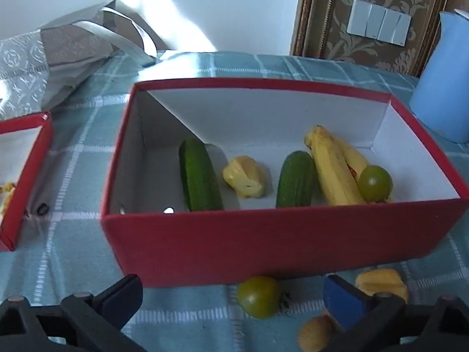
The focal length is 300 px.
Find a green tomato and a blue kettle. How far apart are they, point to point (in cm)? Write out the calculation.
Green tomato: pixel (258, 295), depth ≈ 22.1 cm
Blue kettle: pixel (454, 91), depth ≈ 39.7 cm
Gap in the image plane ≈ 45.2 cm
Depth gap = 39.7 − 22.1 = 17.6 cm
Total distance = √(gap in the image plane² + depth gap²) = √(45.2² + 17.6²) = 48.5 cm
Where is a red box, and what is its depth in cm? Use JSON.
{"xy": [262, 119], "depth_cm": 34.0}
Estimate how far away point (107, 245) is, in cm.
26.5
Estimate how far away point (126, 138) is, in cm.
24.8
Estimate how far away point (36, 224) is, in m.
0.270
